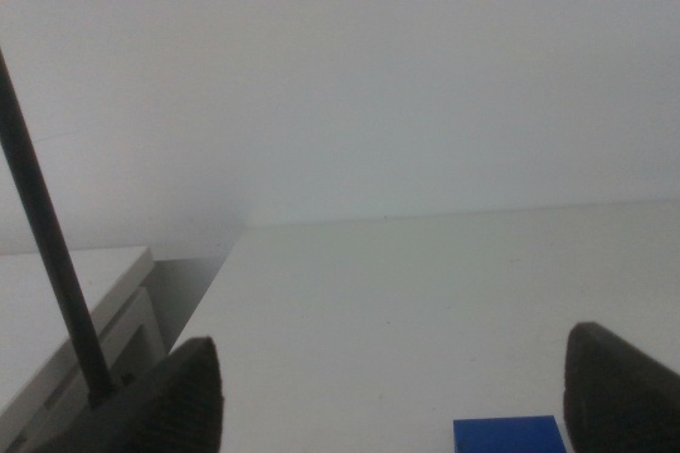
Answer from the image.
Question: Looking at this frame, how far are the fingertips from the thin dark rod? Tell me briefly.
Answer: About 14.6 in.

Question: Is the gap between the fingertips and the blue cube smaller than 3 in?
Answer: no

